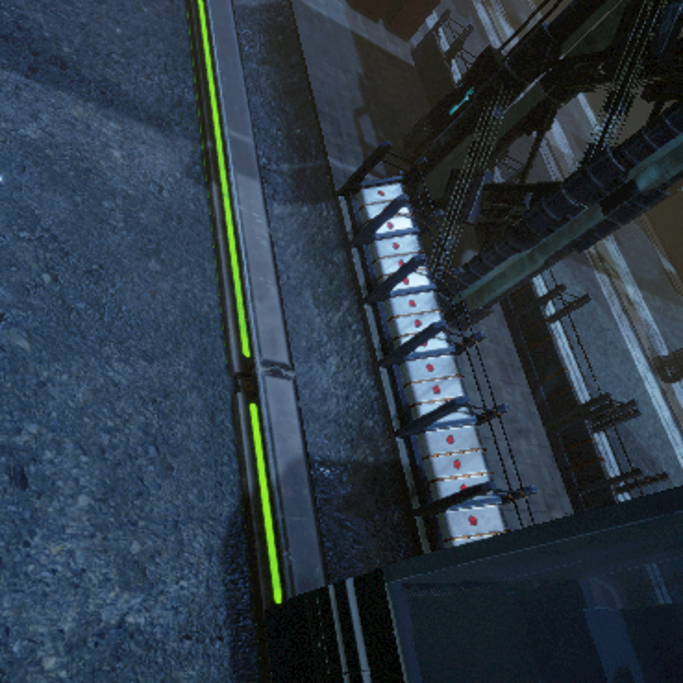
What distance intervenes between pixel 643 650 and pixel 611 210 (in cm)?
651

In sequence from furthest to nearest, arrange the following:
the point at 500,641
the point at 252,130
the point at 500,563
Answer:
the point at 252,130, the point at 500,641, the point at 500,563

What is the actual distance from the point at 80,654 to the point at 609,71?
9907 millimetres

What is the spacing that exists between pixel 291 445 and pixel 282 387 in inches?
35.3

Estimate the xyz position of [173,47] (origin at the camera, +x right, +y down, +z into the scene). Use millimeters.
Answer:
(-3567, -5974, 12482)

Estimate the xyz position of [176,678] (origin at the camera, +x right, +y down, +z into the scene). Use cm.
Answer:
(-189, 387, 619)

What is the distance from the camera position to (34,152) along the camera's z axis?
346 inches

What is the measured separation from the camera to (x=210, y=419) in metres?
8.33

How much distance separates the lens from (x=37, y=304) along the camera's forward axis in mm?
7497

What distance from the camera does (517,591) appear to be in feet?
22.3

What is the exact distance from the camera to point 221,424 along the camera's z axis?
27.6ft

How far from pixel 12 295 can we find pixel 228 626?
513 centimetres

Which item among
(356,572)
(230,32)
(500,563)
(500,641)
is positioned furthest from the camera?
(230,32)

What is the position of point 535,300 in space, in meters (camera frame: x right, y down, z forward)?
(3.63, -0.69, 12.50)

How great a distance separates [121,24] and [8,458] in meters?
9.33

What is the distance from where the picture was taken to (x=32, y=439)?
21.4 feet

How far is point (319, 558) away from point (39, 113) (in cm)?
809

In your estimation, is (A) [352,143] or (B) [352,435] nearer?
(B) [352,435]

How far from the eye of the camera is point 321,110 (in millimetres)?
12596

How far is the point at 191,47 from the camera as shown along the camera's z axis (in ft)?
42.2

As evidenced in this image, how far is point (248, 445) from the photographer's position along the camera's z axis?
8.28 metres

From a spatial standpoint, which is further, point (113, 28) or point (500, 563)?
point (113, 28)

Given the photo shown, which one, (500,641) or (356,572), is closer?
(500,641)
